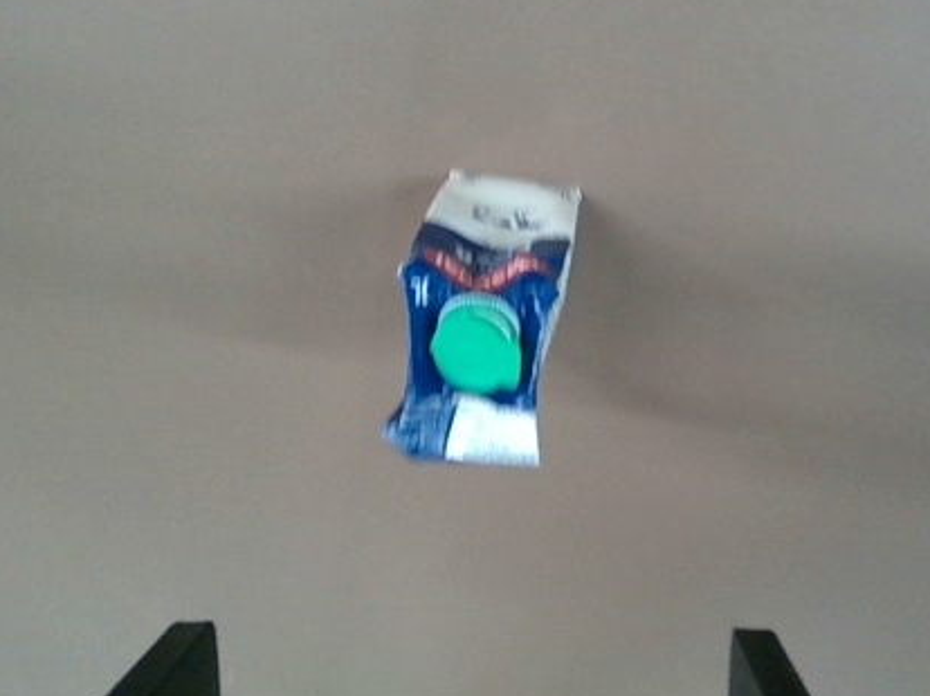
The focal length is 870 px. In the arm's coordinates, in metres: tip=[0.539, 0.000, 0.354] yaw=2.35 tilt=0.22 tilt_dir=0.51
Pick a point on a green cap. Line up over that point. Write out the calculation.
Green cap: pixel (477, 353)
Where the gripper would land: (532, 345)
Offset right in the image ≈ -0.020 m
Offset up in the image ≈ 0.000 m
Image right, in the arm's axes = (cos(yaw), sin(yaw)) = (cos(2.35), sin(2.35)) = (-0.703, 0.711)
Image up, in the arm's axes = (-sin(yaw), cos(yaw)) = (-0.711, -0.703)
Move = offset right × image right + offset up × image up = -0.020 × (-0.703, 0.711) + 0.000 × (-0.711, -0.703) = (0.014, -0.014) m
Target = tip + move = (0.539, 0.000) + (0.014, -0.014) = (0.553, -0.014) m
Length of the move = √(0.014² + (-0.014)²) = 0.01980 m
Lined up already (within 0.02 m)? 0.01980 < 0.02, so yes
